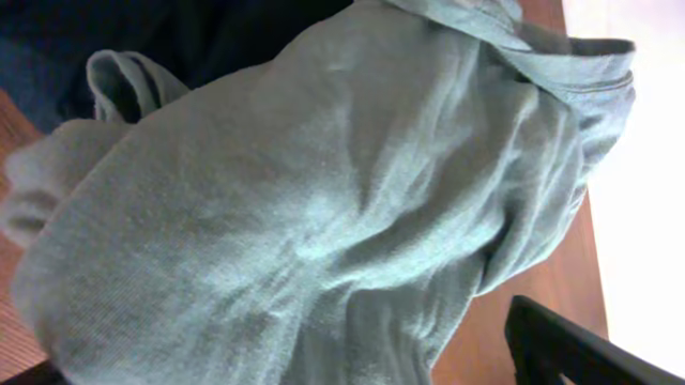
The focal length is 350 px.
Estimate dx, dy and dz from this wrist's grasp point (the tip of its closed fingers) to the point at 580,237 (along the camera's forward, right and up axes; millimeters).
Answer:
(387, 332, -29)

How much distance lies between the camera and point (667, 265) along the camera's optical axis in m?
0.460

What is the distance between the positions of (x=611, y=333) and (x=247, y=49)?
0.803 metres

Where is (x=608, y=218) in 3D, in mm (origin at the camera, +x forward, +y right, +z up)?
(477, 367, -35)

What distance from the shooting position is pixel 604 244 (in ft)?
1.681

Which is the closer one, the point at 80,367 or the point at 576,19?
the point at 80,367

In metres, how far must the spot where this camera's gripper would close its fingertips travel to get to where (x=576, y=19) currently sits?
0.402

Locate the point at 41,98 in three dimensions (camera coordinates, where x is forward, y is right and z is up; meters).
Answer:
(0.128, -0.112, 0.035)

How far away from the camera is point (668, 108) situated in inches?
13.33

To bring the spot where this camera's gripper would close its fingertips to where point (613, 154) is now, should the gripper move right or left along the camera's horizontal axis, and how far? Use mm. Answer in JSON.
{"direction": "right", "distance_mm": 323}

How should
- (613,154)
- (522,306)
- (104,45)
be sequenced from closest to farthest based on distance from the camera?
1. (522,306)
2. (104,45)
3. (613,154)

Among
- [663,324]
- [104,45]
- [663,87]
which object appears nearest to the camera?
[104,45]

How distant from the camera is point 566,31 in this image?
1.172 feet

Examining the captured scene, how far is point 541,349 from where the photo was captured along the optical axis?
0.079 m

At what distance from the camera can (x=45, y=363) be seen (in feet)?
0.202

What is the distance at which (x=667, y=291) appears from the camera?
48.6cm

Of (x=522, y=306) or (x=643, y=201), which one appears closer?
(x=522, y=306)

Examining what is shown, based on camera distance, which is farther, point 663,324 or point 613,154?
point 663,324

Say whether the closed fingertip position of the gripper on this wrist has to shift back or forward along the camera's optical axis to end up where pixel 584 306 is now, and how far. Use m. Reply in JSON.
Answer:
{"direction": "forward", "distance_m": 0.451}

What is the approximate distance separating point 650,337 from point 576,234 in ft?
0.939

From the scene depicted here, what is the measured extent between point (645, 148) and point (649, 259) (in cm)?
19.0

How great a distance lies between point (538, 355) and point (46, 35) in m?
0.179

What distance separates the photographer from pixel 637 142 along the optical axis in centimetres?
38.1

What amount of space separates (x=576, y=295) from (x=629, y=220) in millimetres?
137

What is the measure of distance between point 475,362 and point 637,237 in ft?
0.937

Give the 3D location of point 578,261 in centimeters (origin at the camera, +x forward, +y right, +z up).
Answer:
(49.4, 33.7, -9.8)

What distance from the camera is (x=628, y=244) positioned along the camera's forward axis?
481 millimetres
